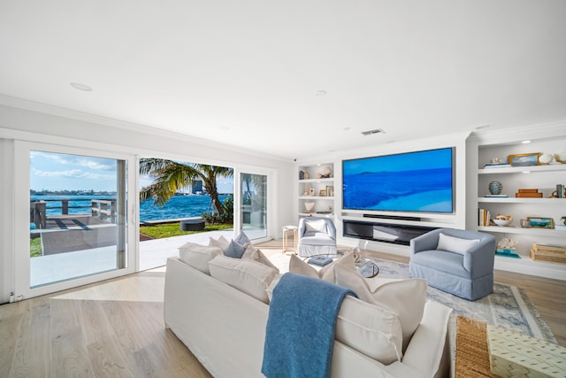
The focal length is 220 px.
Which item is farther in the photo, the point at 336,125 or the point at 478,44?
the point at 336,125

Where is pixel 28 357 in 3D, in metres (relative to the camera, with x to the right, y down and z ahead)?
(-1.98, 1.31, 1.75)

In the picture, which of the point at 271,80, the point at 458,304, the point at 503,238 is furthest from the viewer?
the point at 503,238

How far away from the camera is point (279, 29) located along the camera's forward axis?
1.53 metres

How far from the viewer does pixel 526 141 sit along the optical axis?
3.67 metres

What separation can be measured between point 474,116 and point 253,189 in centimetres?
439

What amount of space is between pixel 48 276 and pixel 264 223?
4.01 m

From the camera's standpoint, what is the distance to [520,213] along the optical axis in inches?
152

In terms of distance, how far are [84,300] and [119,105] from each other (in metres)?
2.37

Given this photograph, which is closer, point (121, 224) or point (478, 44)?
point (478, 44)

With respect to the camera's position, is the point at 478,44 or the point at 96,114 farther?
the point at 96,114

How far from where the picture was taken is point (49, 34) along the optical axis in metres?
1.57

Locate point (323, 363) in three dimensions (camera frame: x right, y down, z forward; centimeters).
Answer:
(16, 70, 90)

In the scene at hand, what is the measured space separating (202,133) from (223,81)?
76.3 inches

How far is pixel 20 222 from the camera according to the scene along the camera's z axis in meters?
2.66

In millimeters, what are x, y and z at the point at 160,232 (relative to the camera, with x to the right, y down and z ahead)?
(-4534, 1604, 8328)

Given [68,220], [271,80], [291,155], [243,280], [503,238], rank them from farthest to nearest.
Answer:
[291,155]
[503,238]
[68,220]
[271,80]
[243,280]

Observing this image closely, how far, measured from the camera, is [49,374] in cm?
159

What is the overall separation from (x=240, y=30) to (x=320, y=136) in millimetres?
2831

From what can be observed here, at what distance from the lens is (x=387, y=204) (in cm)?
489

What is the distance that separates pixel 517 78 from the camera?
2131mm

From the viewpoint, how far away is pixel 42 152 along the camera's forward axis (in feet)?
9.38

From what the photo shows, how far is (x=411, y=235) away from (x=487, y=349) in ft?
12.5
